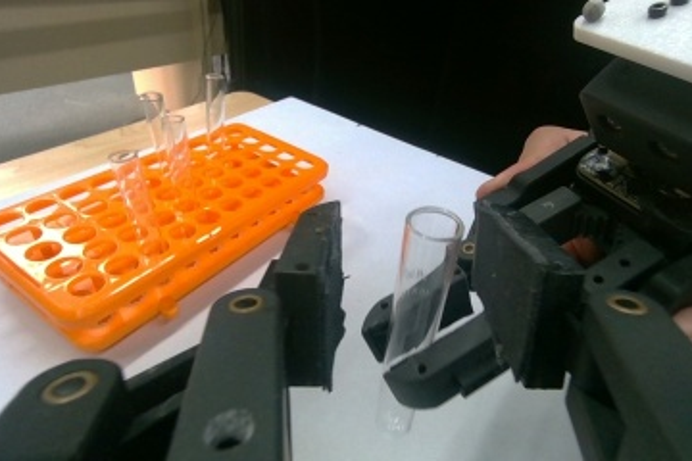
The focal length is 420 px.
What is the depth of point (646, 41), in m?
0.103
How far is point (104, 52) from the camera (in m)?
1.434
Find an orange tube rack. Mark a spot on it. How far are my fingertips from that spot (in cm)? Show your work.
Where the fingertips would meet: pixel (403, 237), depth ≈ 11.2 cm
Orange tube rack: pixel (56, 244), depth ≈ 26.5 cm
Ahead = object depth − fingertip depth = 26.5 − 11.2 = 15.3 cm
Right of the fingertips ≈ -20.9 cm
Down from the fingertips ≈ 0.7 cm
Distance = √(ahead² + right² + down²) = √(15.3² + (-20.9)² + 0.7²) = 25.9 cm
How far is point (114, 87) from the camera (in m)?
2.148
